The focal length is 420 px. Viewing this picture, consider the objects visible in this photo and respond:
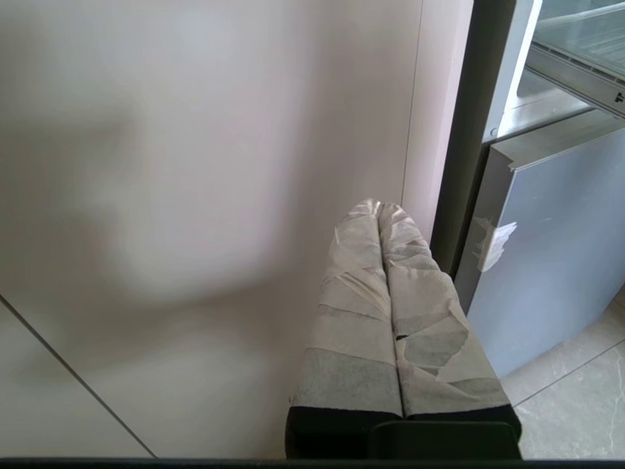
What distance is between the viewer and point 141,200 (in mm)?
418

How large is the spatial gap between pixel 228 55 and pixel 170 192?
141mm

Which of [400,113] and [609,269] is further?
[609,269]

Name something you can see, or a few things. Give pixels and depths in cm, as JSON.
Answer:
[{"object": "cabinet panel", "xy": [151, 196], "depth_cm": 42.0}]

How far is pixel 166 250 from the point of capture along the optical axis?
0.47m

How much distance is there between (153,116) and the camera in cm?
37.3

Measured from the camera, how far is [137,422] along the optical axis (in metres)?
0.65

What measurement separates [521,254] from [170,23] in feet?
1.91

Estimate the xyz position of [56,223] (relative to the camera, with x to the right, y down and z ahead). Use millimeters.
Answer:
(-226, -10, 397)

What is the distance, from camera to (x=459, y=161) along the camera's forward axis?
1.979ft

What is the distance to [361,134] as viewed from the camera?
48.3 cm

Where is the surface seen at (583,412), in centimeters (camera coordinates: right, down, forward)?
(69.8, 46.0, 106.9)

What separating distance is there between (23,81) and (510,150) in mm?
508

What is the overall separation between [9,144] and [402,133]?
37.9 centimetres

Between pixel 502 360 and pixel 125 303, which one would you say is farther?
pixel 502 360

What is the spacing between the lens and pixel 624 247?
885 millimetres

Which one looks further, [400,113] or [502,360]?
[502,360]

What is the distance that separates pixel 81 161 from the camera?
1.219 ft
